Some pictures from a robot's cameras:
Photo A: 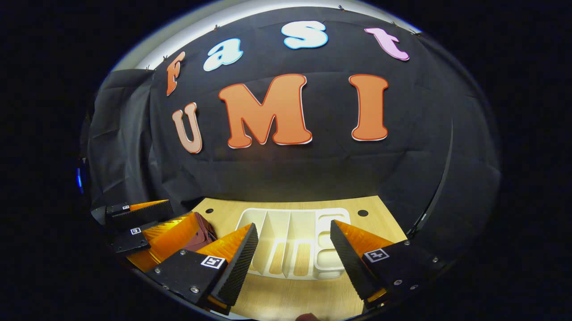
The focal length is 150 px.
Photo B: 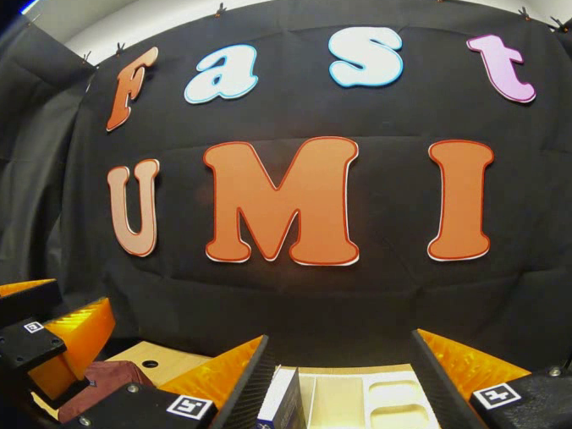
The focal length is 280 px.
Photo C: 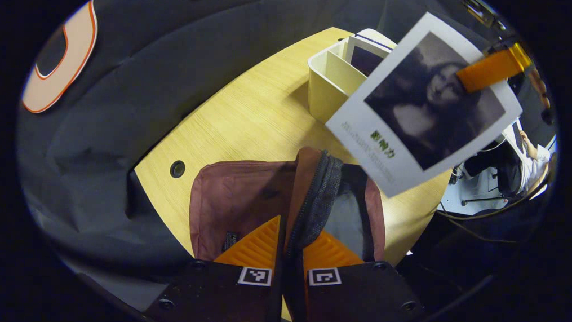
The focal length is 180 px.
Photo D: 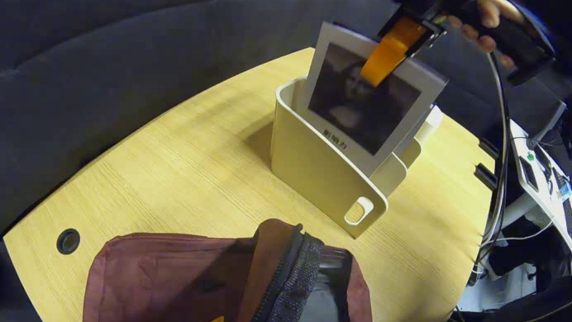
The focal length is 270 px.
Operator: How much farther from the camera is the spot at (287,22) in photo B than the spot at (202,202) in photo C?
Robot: 30.4 cm.
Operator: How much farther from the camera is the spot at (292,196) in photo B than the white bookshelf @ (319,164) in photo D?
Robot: 16.7 cm.
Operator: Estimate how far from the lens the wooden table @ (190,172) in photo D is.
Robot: 45.8 cm.
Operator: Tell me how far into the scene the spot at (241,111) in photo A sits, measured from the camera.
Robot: 50.7 cm.
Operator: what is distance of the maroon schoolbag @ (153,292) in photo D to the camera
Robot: 24.5 cm.
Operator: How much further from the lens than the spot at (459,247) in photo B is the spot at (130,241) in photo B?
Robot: 21.8 cm.
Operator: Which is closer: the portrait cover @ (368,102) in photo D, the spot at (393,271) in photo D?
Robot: The portrait cover @ (368,102) in photo D.
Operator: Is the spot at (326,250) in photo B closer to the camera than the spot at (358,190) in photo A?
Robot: Yep.
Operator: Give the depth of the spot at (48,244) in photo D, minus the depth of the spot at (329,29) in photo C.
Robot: -36.6 cm.
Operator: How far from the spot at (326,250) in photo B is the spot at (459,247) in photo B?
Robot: 28.4 cm.
